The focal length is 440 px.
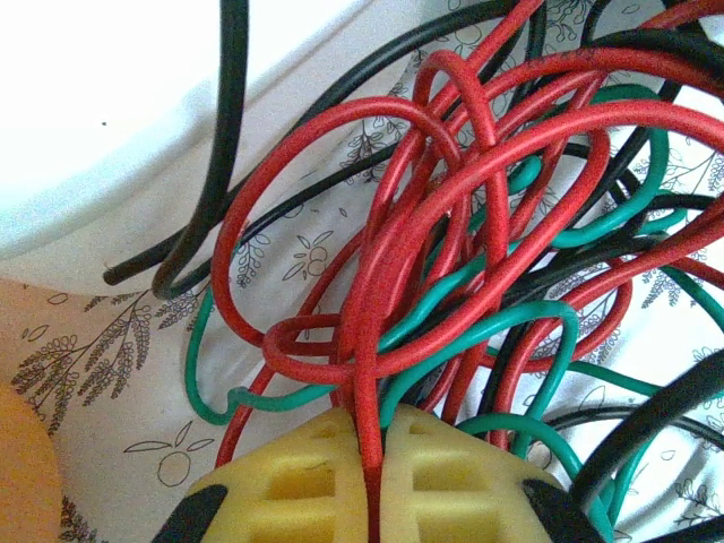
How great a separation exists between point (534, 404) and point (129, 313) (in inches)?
4.25

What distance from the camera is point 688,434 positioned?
113 mm

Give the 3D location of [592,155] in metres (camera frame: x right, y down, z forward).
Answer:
(0.041, -0.021, 0.079)

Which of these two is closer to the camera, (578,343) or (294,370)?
(294,370)

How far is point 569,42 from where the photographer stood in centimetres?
14.8

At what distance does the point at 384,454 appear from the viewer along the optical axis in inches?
2.96

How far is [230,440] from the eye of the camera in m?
0.106

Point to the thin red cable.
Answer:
[365, 385]

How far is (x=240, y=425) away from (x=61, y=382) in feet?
0.171

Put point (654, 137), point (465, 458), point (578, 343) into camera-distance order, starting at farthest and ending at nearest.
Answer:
point (578, 343) → point (654, 137) → point (465, 458)

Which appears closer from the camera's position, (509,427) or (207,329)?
(509,427)

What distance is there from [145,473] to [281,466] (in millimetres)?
60

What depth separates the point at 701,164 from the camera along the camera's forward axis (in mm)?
135

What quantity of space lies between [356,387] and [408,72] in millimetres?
114

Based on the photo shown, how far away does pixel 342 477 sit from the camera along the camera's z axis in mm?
66

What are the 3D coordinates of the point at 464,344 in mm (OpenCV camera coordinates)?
(17, 13, 77)

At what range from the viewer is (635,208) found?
0.296ft

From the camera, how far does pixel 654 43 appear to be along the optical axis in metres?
0.068
